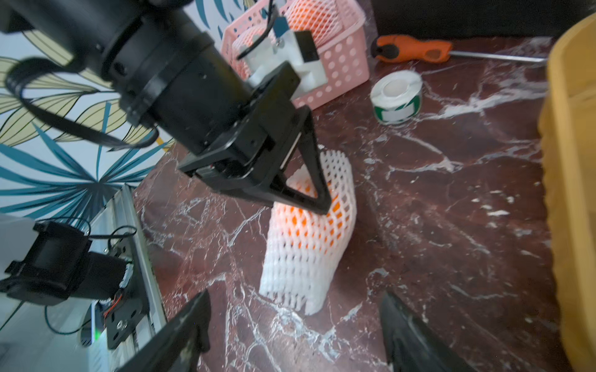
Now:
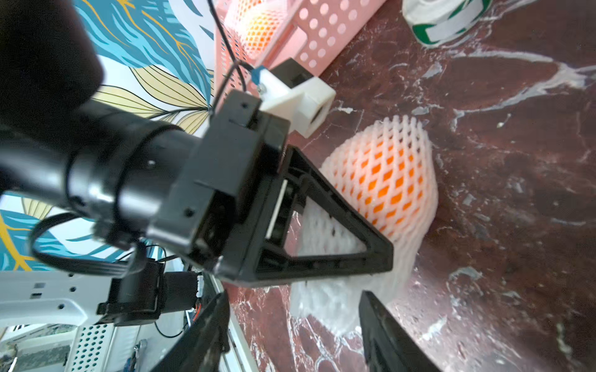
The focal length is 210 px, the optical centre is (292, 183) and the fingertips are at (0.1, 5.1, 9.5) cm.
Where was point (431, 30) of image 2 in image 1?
[385, 113]
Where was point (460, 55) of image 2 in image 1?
[398, 135]
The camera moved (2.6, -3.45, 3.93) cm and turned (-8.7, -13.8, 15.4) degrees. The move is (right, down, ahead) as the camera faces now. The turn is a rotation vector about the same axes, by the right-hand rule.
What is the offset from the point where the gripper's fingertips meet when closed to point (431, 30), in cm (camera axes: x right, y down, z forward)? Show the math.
In image 1: (385, 113)
Lens distortion: small
Corrected for the turn = (385, 113) rotated by (8.7, 13.8, -15.4) degrees = (431, 26)
Parallax in y = 26 - 30 = -4 px, too small to triangulate
Estimated depth: about 16.0 cm
Right of the camera: about 10.6 cm
Down from the camera: about -10.9 cm
From the fingertips = (right, down, depth) - fingertips = (10.6, -10.9, 16.0) - (0.1, 5.1, 9.5) = (10.5, -16.0, 6.5) cm
Between the fingers? no
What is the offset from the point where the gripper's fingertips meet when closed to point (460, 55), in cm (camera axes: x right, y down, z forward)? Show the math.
In image 1: (398, 135)
Lens distortion: small
Corrected for the turn = (398, 135) rotated by (8.7, 13.8, -15.4) degrees = (455, 47)
Parallax in y = 47 - 55 = -8 px, too small to triangulate
Estimated depth: about 15.8 cm
Right of the camera: about 12.7 cm
Down from the camera: about -9.0 cm
From the fingertips = (right, down, depth) - fingertips = (12.7, -9.0, 15.8) - (0.1, 5.1, 9.5) = (12.6, -14.1, 6.3) cm
Between the fingers? no
